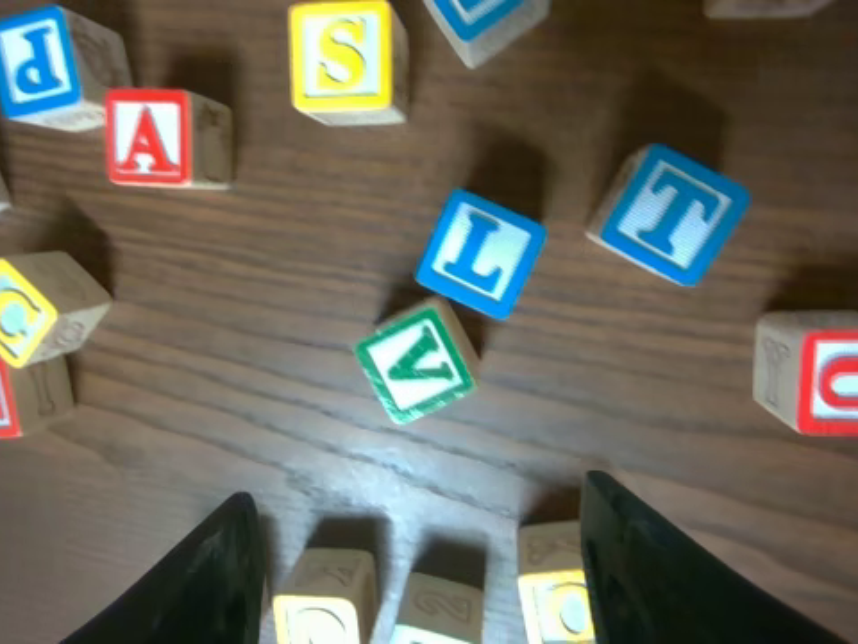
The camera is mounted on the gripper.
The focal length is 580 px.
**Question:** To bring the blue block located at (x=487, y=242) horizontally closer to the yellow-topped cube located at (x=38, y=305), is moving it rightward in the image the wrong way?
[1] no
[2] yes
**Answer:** 2

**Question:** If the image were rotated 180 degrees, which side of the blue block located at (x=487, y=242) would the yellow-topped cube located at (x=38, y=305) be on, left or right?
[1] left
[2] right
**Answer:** 2

